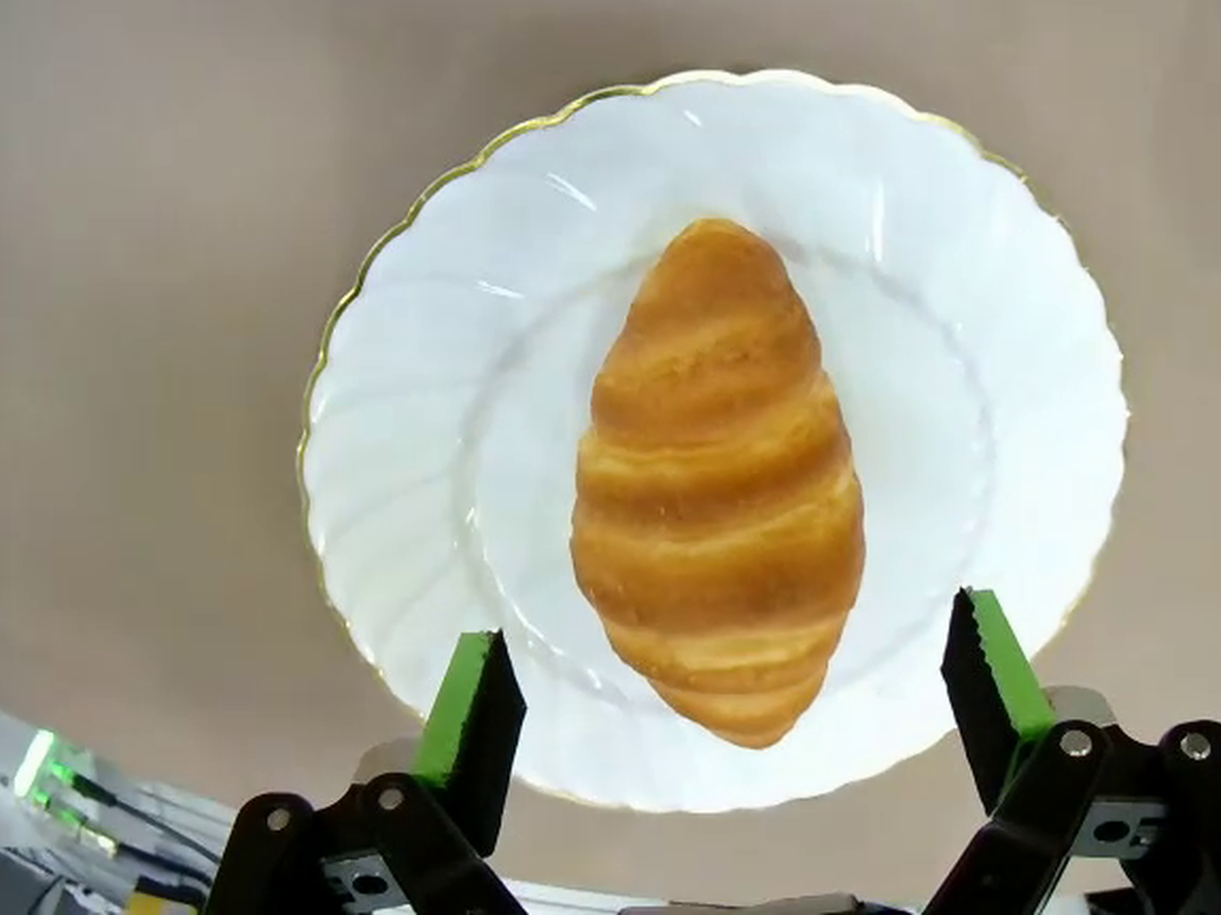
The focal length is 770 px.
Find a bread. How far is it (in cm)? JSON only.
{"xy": [716, 482], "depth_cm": 15.8}
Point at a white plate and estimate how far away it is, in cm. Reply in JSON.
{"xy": [408, 342], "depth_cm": 17.1}
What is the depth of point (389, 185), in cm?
16.6
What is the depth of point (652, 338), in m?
0.160
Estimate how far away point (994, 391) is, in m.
0.189
